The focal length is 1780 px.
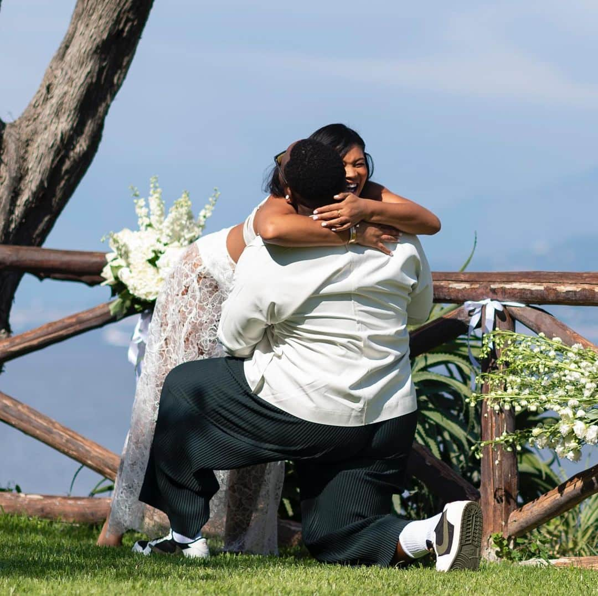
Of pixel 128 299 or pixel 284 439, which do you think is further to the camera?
pixel 128 299

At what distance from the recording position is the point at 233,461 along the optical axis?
770 cm

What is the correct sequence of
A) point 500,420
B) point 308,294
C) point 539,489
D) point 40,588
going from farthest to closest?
point 539,489, point 500,420, point 308,294, point 40,588

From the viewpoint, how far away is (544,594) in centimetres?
646

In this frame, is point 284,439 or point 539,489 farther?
point 539,489

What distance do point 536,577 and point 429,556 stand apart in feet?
5.60

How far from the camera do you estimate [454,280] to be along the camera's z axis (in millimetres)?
10172

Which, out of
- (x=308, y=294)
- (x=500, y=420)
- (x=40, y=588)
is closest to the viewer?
(x=40, y=588)

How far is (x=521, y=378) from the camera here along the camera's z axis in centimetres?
878

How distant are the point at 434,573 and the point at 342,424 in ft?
2.68

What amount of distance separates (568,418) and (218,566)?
6.50ft

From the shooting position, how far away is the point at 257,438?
7.59 meters

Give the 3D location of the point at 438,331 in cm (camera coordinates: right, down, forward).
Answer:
(81, 20, 1030)

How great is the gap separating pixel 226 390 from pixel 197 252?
1344mm

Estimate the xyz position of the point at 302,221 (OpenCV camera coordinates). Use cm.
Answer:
(1, -30, 698)

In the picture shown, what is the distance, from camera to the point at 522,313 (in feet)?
31.9

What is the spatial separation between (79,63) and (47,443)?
315 centimetres

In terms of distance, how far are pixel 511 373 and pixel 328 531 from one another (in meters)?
2.18

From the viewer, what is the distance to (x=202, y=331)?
351 inches

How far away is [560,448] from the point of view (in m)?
8.43

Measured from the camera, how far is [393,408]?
24.9 ft

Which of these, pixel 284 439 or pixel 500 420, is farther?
pixel 500 420

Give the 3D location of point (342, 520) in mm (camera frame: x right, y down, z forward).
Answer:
(185, 949, 7594)
